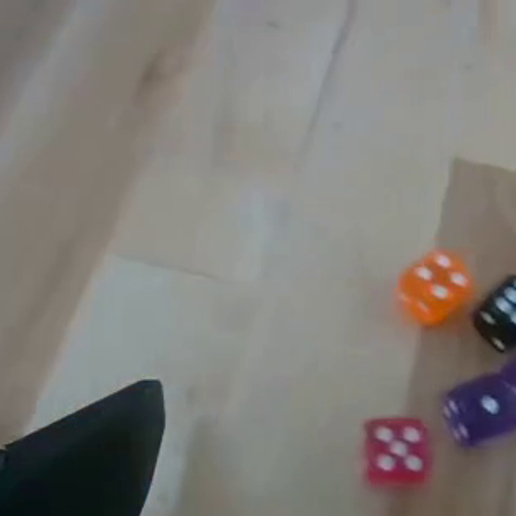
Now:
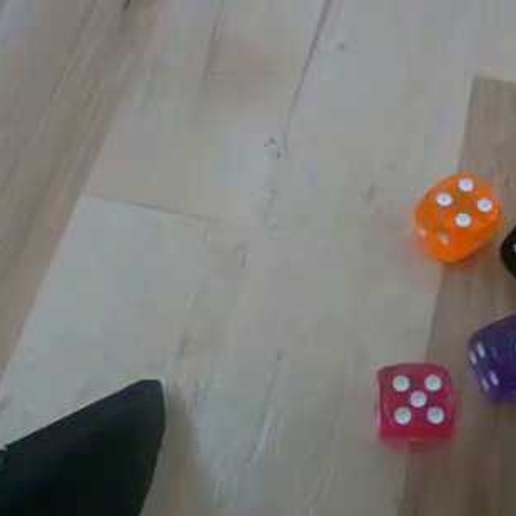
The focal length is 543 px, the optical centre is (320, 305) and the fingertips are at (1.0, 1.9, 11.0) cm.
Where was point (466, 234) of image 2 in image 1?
[442, 303]
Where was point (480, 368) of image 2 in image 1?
[452, 421]
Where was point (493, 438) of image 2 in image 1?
[463, 484]
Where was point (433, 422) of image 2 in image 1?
[412, 468]
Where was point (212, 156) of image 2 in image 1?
[221, 222]
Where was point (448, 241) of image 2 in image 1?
[426, 308]
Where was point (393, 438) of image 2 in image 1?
[376, 482]
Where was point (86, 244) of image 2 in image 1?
[108, 298]
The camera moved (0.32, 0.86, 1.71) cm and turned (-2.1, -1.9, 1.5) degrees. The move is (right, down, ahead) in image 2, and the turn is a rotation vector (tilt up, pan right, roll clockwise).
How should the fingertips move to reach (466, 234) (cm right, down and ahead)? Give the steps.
Match in image 1: (442, 303)
Lens distortion: small
Corrected for the turn = (442, 303) rotated by (2.1, 1.9, -1.5) degrees = (461, 280)
Parallax in y = 280 - 234 = 46 px
Pixels from centre = 280 - 305 = -25 px
Depth = (focal length * move down - pixels from centre * move ahead) / parallax = (543 * 0.86 - (-25) * 1.71) / 46 = (466.98 - (-42.75)) / 46 = 509.73 / 46 = 11.1 cm
Right of the camera = (x - centre x) * depth / focal length = (466 - 320) * 11.1 / 543 = 3.0 cm
Down from the camera = (y - centre y) * depth / focal length = (234 - 305) * 11.1 / 543 = -1.5 cm
From the fingertips = (right, down, depth) - fingertips = (3.0, -1.5, 11.1) - (1.0, 1.9, 11.0) = (2.0, -3.4, 0.1) cm
If I closed now, would that point be between the fingertips? no
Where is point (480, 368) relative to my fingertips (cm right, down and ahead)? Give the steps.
Match in image 1: (452, 421)
Lens distortion: small
Corrected for the turn = (452, 421) rotated by (2.1, 1.9, -1.5) degrees = (473, 398)
Parallax in y = 398 - 368 = 30 px
Pixels from centre = 398 - 305 = 93 px
Depth = (focal length * move down - pixels from centre * move ahead) / parallax = (543 * 0.86 - 93 * 1.71) / 30 = (466.98 - 159.03) / 30 = 307.95 / 30 = 10.3 cm
Right of the camera = (x - centre x) * depth / focal length = (480 - 320) * 10.3 / 543 = 3.0 cm
Down from the camera = (y - centre y) * depth / focal length = (368 - 305) * 10.3 / 543 = 1.2 cm
From the fingertips = (right, down, depth) - fingertips = (3.0, 1.2, 10.3) - (1.0, 1.9, 11.0) = (2.0, -0.7, -0.7) cm
If I closed now, would that point be between the fingertips? maybe
